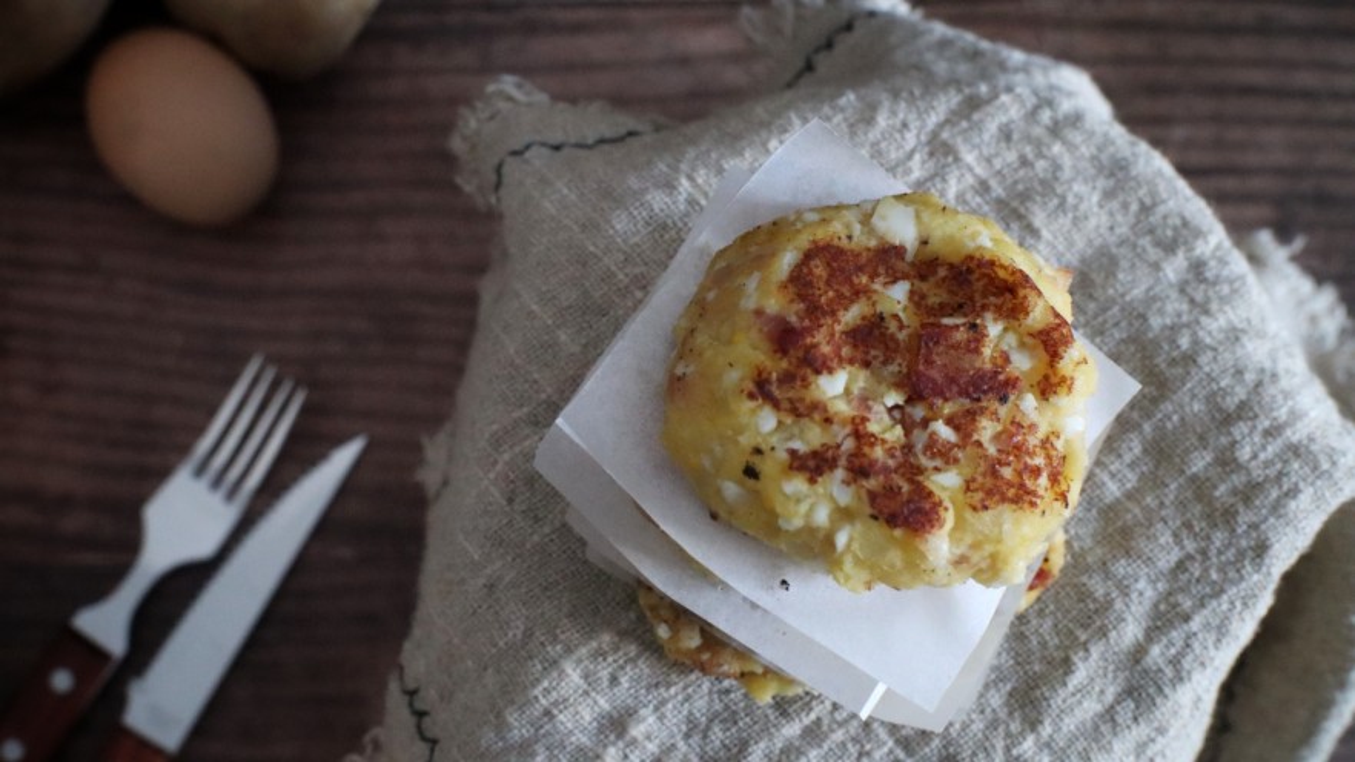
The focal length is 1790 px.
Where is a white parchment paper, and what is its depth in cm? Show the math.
Location: (744, 564)
Edges: (665, 274), (891, 721)
Size in pixels = sqrt((891 - 665)^2 + (721 - 274)^2) = 501 px
Real size: about 10.5 cm
Distance from the camera = focal length * real size / size in pixels = 1790 * 10.5 / 501 = 37.5 cm
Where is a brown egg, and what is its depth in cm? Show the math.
Location: (182, 126)
Edges: (108, 46), (255, 203)
Size in pixels = sqrt((255 - 108)^2 + (203 - 46)^2) = 215 px
Real size: about 5.8 cm
Distance from the camera = focal length * real size / size in pixels = 1790 * 5.8 / 215 = 48.3 cm
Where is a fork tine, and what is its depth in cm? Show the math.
Location: (271, 447)
Edges: (238, 503), (304, 387)
Size in pixels = sqrt((304 - 238)^2 + (503 - 387)^2) = 133 px
Real size: about 3.7 cm
Distance from the camera = focal length * real size / size in pixels = 1790 * 3.7 / 133 = 49.8 cm
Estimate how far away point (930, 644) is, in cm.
37.2
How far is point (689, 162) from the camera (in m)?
0.424
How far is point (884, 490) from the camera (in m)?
0.345
